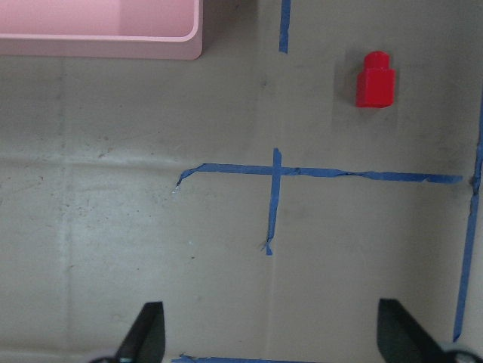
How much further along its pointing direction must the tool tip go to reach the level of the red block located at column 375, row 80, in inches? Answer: 8.9 inches.
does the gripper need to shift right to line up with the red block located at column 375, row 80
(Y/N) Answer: Y.
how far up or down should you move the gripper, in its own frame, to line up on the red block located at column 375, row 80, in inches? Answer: Up 5.7 inches.
